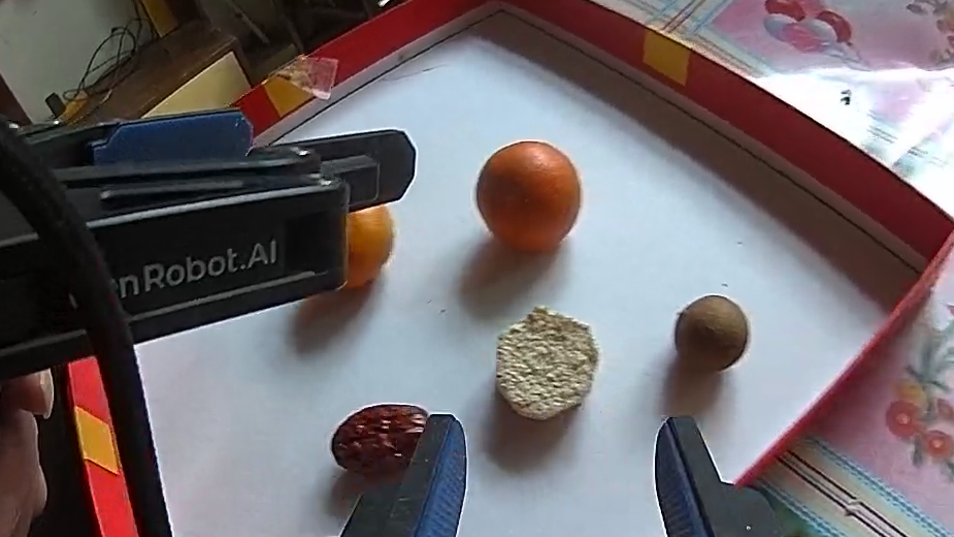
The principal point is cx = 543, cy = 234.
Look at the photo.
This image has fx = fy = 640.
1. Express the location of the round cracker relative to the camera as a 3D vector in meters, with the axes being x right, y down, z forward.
(-0.001, 0.024, 0.171)
